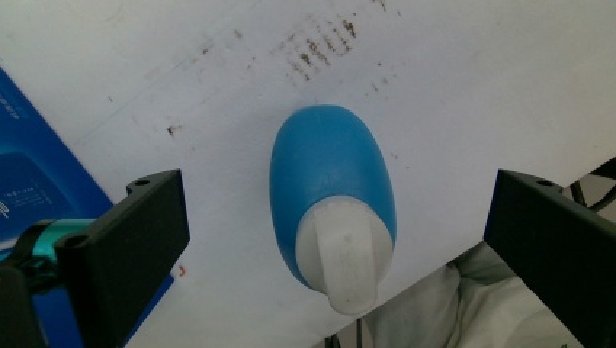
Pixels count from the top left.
Input: please estimate depth for the white cap
Output: 9.7 cm
Input: How broad is the white cap?
Output: 3.3 cm
